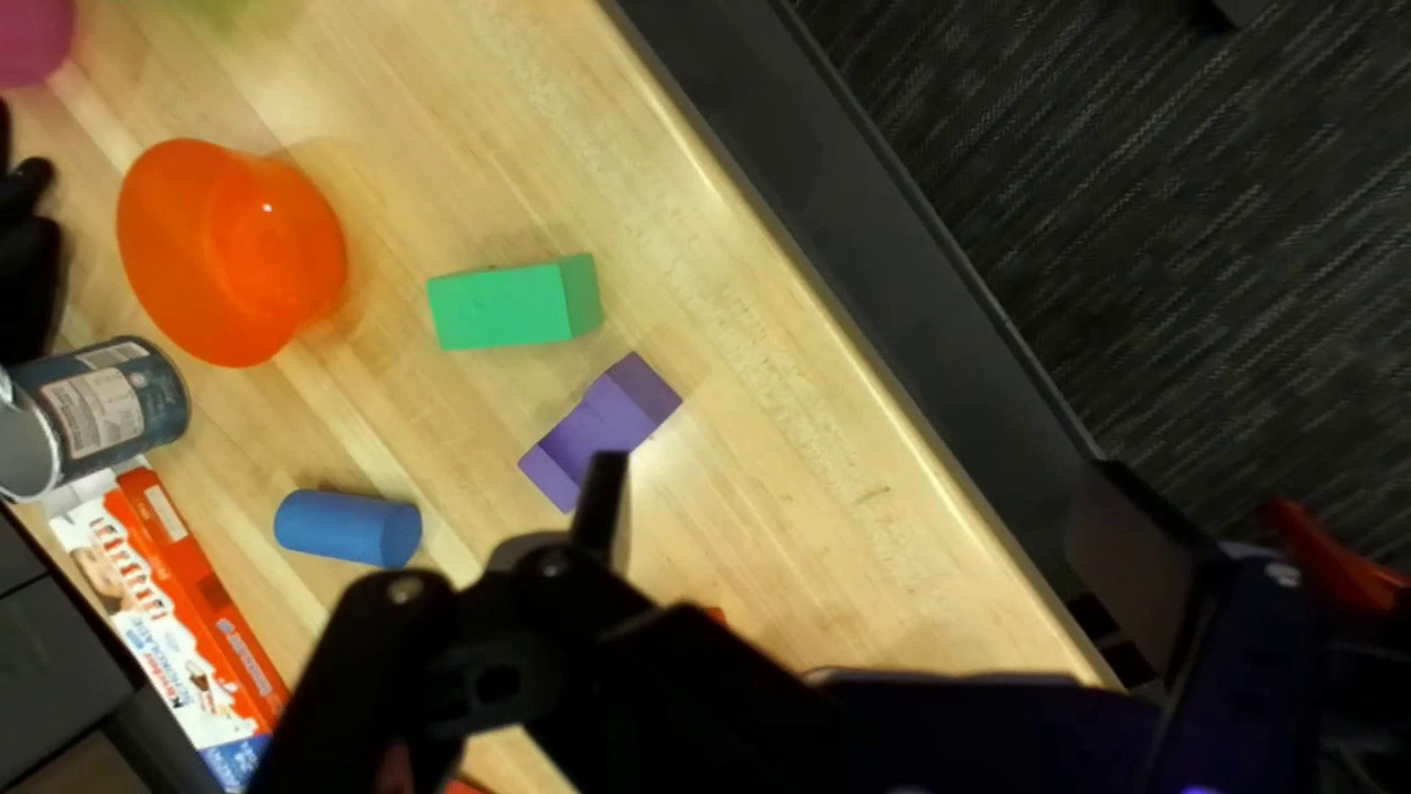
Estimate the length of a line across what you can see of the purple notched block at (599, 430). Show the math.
True span ≈ 8.2 cm
Opposite edges: (540, 488), (656, 375)
Span in pixels = √((656 - 540)² + (488 - 375)²) = 162 px
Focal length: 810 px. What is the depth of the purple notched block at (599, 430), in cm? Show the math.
Distance from the camera = focal length × true span / span in pixels = 810 × 8.2 / 162 = 41.0 cm
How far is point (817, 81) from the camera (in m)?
1.300
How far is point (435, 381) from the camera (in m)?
0.456
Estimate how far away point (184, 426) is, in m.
0.528
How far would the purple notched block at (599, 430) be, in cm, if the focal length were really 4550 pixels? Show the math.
Distance from the camera = focal length × true span / span in pixels = 4550 × 8.2 / 162 = 230.3 cm
